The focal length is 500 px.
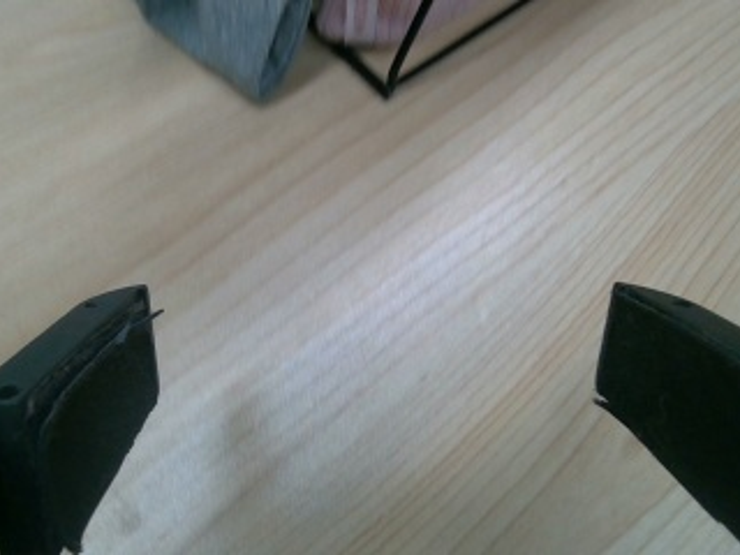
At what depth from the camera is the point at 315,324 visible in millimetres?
147

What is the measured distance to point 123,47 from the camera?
0.595 feet

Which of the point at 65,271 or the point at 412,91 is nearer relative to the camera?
the point at 65,271

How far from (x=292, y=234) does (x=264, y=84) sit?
56mm

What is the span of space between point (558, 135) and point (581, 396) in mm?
87

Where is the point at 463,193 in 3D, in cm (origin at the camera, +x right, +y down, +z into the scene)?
(3.0, -2.7, 16.6)

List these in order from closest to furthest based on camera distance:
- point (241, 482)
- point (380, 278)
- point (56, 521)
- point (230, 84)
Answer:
point (56, 521) < point (241, 482) < point (380, 278) < point (230, 84)

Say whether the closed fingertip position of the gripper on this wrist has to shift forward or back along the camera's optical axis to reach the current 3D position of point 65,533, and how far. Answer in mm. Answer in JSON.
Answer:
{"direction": "back", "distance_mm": 52}

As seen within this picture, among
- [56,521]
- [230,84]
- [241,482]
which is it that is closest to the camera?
[56,521]

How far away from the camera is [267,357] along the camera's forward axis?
0.143 m

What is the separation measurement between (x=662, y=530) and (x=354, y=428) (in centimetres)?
8.1

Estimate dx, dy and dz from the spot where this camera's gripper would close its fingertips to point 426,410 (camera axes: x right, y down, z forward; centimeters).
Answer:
(1.7, 2.9, 2.6)

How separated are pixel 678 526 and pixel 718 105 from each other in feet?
0.454

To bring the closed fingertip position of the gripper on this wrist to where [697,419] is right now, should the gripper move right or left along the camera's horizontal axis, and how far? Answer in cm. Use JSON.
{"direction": "right", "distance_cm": 5.0}

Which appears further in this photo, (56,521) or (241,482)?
(241,482)

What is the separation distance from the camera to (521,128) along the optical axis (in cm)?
17.6

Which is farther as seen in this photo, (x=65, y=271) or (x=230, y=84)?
(x=230, y=84)

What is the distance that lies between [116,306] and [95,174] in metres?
0.104

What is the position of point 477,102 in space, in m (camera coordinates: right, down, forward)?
(0.037, -0.061, 0.179)

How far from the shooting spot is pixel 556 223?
164 mm

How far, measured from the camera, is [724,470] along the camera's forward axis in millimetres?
76

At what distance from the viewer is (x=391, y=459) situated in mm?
135

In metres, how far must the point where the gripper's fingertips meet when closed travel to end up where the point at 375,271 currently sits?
0.042

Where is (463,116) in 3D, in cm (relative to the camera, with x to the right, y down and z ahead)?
(3.2, -5.6, 17.7)

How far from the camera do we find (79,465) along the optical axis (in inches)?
2.58

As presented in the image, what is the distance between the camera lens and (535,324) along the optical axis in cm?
15.1

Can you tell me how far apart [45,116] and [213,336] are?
0.106 meters
